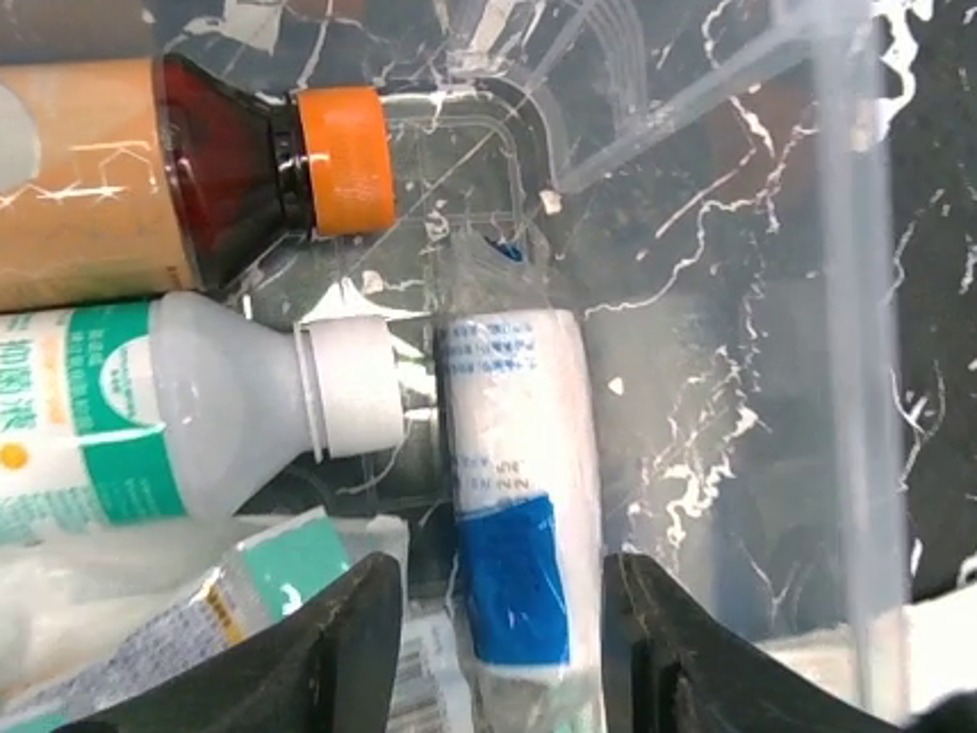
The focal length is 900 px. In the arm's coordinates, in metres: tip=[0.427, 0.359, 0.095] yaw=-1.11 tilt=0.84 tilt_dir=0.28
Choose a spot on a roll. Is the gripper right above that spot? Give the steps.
Roll: at (513, 483)
Going straight down, the gripper lands at: (461, 531)
Gap right in the image: about 0.011 m
Gap up in the image: about 0.010 m
Image right, in the arm's axes = (cos(yaw), sin(yaw)) = (cos(-1.11), sin(-1.11)) = (0.445, -0.896)
Image up, in the arm's axes = (-sin(yaw), cos(yaw)) = (0.896, 0.445)
Move = gap right * image right + gap up * image up = 0.011 * (0.445, -0.896) + 0.010 * (0.896, 0.445) = (0.014, -0.005) m
Target = tip + move = (0.427, 0.359) + (0.014, -0.005) = (0.441, 0.354) m
Length of the move = sqrt(0.014^2 + (-0.005)^2) = 0.015 m
Lined up (within 0.02 m)? 0.015 < 0.02, so yes
